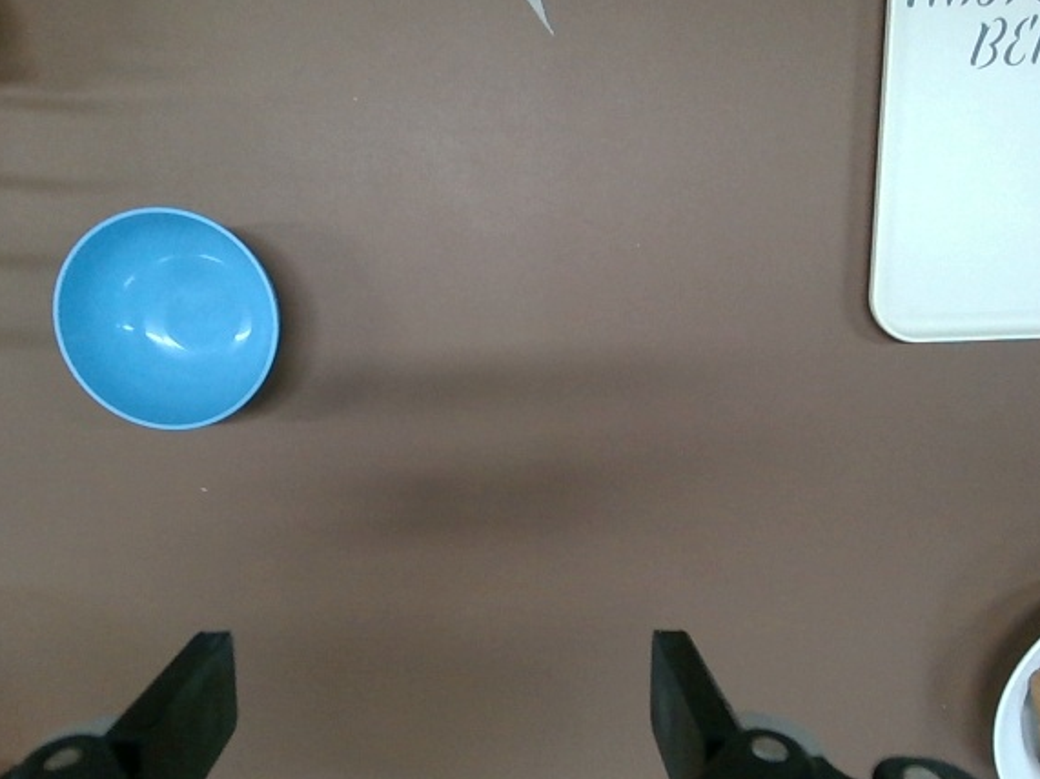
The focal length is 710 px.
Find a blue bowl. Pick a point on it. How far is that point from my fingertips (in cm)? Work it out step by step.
Where the fingertips would meet: pixel (445, 645), depth ≈ 16.4 cm
Blue bowl: pixel (166, 306), depth ≈ 46.2 cm
Ahead = object depth − fingertip depth = 46.2 − 16.4 = 29.8 cm
Right of the fingertips ≈ -20.3 cm
Down from the fingertips ≈ -11.0 cm
Straight-line distance = √(ahead² + right² + down²) = √(29.8² + (-20.3)² + (-11.0)²) = 37.7 cm
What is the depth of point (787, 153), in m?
0.465
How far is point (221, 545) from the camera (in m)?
0.505
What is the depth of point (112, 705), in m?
0.527
